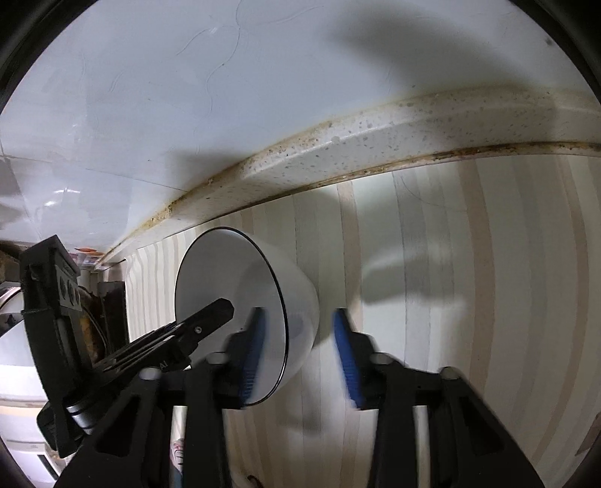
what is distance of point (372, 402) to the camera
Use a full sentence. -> The distance from the camera to point (372, 402) comes out to 2.6 in.
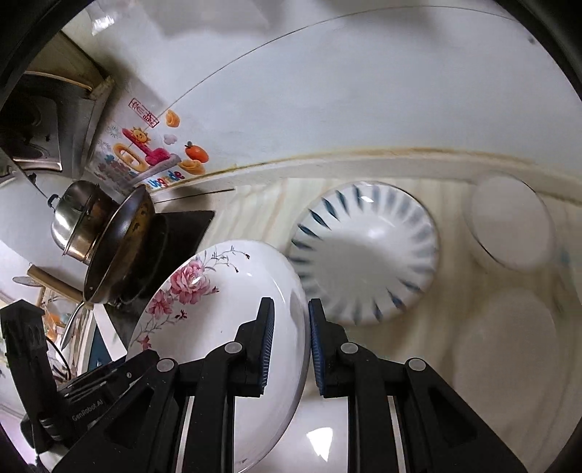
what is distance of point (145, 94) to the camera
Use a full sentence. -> The distance from the camera to point (145, 94) comes out to 10.4 in.
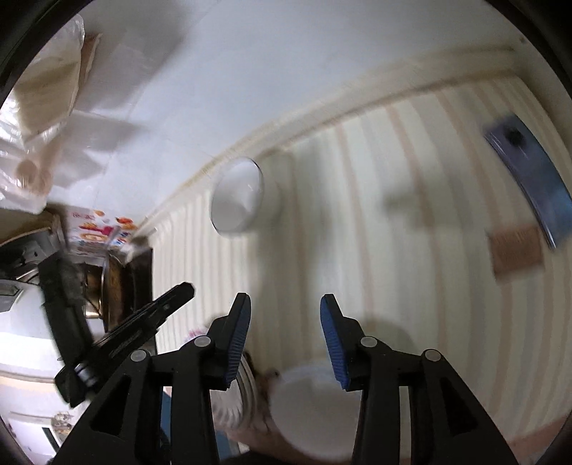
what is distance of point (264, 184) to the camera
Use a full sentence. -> The distance from the camera to point (264, 184) comes out to 10.6 in.
